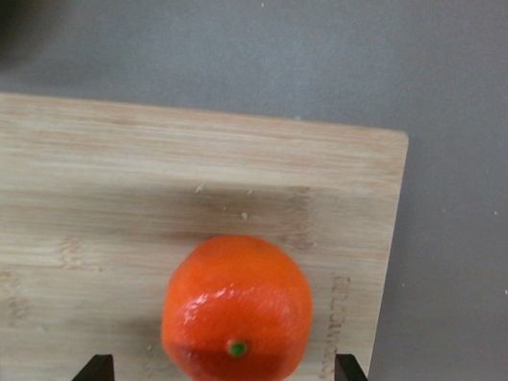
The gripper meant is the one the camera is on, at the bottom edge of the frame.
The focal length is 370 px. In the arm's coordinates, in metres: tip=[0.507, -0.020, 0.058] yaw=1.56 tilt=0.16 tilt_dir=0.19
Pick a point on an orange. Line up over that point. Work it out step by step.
Orange: pixel (238, 312)
Where the gripper would land: (225, 362)
Error right in the image ≈ 0.006 m
Error up in the image ≈ 0.024 m
Image right, in the arm's axes = (cos(yaw), sin(yaw)) = (cos(1.56), sin(1.56)) = (0.011, 1.000)
Image up, in the arm's axes = (-sin(yaw), cos(yaw)) = (-1.000, 0.011)
Move = error right × image right + error up × image up = 0.006 × (0.011, 1.000) + 0.024 × (-1.000, 0.011) = (-0.024, 0.006) m
New position = tip + move = (0.507, -0.020) + (-0.024, 0.006) = (0.483, -0.014) m
Length of the move = √((-0.024)² + 0.006²) = 0.025 m
Already lined up (within 0.02 m)? 0.025 ≥ 0.02, so no
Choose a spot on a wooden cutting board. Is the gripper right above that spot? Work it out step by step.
Wooden cutting board: pixel (93, 195)
Where the gripper would land: (225, 362)
Error right in the image ≈ -0.070 m
Error up in the image ≈ 0.067 m
Image right, in the arm's axes = (cos(yaw), sin(yaw)) = (cos(1.56), sin(1.56)) = (0.011, 1.000)
Image up, in the arm's axes = (-sin(yaw), cos(yaw)) = (-1.000, 0.011)
Move = error right × image right + error up × image up = -0.070 × (0.011, 1.000) + 0.067 × (-1.000, 0.011) = (-0.068, -0.069) m
New position = tip + move = (0.507, -0.020) + (-0.068, -0.069) = (0.439, -0.089) m
Length of the move = √((-0.068)² + (-0.069)²) = 0.097 m
Lined up (within 0.02 m)? 0.097 ≥ 0.02, so no
